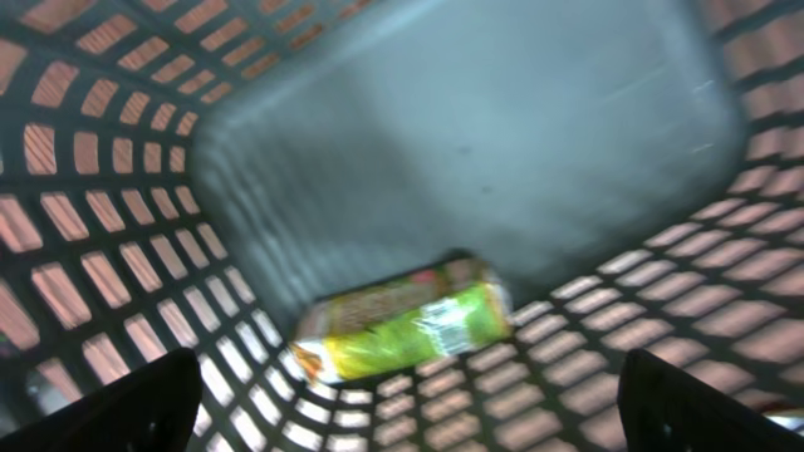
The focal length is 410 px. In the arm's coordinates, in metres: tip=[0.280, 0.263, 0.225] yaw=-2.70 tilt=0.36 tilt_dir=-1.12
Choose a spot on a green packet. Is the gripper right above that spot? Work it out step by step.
Green packet: pixel (347, 349)
Spot straight below the gripper: (402, 247)
Error right in the picture ≈ -0.034 m
Error up in the picture ≈ -0.057 m
Picture right, in the arm's axes = (cos(yaw), sin(yaw)) = (cos(-2.70), sin(-2.70)) = (-0.904, -0.427)
Picture up, in the arm's axes = (-sin(yaw), cos(yaw)) = (0.427, -0.904)
Move = error right * picture right + error up * picture up = -0.034 * (-0.904, -0.427) + (-0.057) * (0.427, -0.904) = (0.006, 0.066) m
Goal = tip + move = (0.280, 0.263) + (0.006, 0.066) = (0.286, 0.329) m
Distance to move = sqrt(0.006^2 + 0.066^2) = 0.066 m
Lined up (within 0.02 m)? 0.066 >= 0.02, so no
